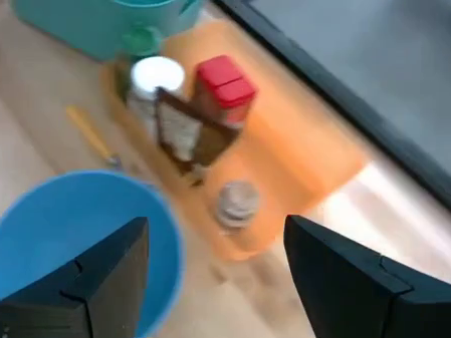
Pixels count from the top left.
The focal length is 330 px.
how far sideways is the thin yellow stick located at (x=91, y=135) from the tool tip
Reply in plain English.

Just about 12.9 centimetres left.

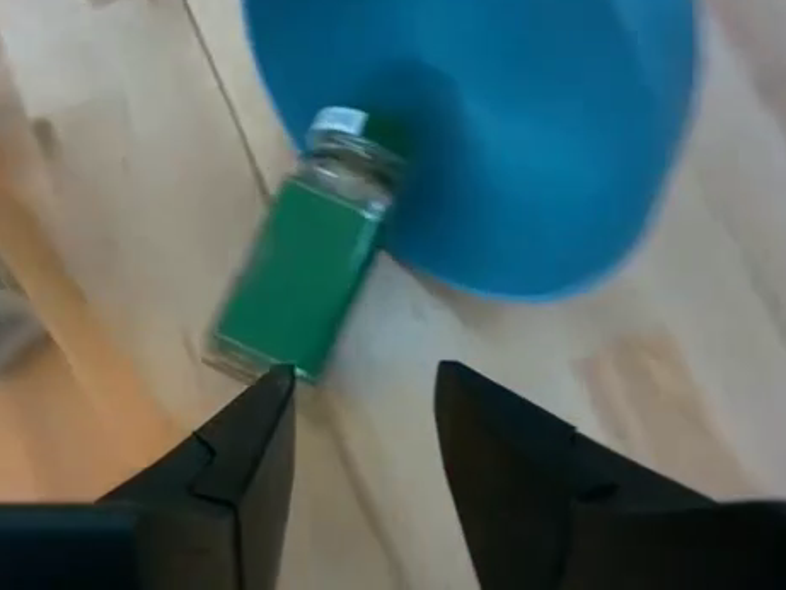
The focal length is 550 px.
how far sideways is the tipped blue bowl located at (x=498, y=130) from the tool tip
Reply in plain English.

Just about 6.3 centimetres right.

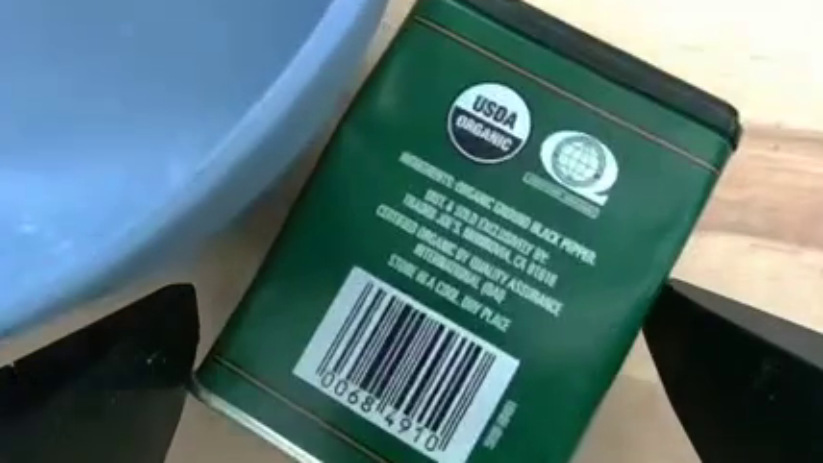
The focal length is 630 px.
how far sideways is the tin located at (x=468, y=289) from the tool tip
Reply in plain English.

Just about 0.3 centimetres right.

